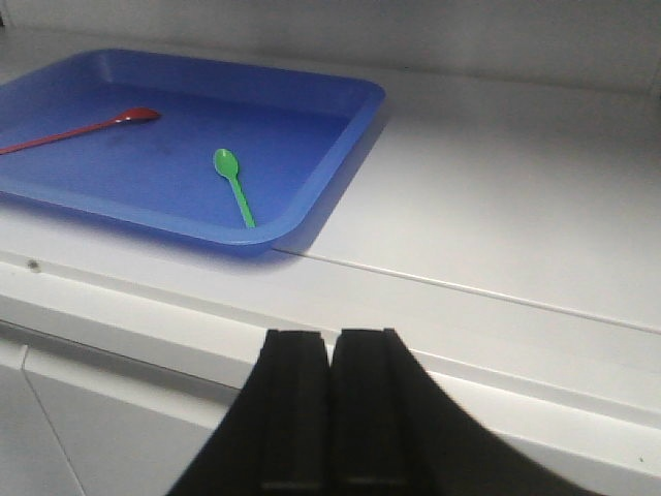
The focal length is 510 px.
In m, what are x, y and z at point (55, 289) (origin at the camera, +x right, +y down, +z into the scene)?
(-0.158, 0.035, 0.297)

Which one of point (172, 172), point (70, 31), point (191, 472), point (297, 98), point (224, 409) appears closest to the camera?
point (191, 472)

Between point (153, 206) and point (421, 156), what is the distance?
0.217 m

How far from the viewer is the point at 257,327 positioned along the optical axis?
0.276 meters

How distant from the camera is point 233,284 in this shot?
0.295 metres

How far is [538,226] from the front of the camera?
355mm

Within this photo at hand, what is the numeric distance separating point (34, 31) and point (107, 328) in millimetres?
548

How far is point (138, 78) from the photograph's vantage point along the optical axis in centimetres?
53.2

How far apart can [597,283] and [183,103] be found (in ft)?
1.250

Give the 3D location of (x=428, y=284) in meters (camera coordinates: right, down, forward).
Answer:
(0.058, 0.033, 0.303)

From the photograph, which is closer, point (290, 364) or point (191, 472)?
point (191, 472)

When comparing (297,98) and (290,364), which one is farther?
(297,98)

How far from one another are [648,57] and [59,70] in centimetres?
57.8

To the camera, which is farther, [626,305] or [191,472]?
[626,305]

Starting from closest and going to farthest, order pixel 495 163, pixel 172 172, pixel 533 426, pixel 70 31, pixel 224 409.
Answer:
pixel 533 426, pixel 224 409, pixel 172 172, pixel 495 163, pixel 70 31

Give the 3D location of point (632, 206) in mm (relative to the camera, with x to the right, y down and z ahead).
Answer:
(223, -17, 380)

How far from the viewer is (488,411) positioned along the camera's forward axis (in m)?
0.239

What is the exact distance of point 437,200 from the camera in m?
0.376

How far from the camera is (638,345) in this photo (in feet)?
0.890

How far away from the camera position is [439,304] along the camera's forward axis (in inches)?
11.44

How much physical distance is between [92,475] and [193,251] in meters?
0.206

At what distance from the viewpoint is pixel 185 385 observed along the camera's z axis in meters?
0.286
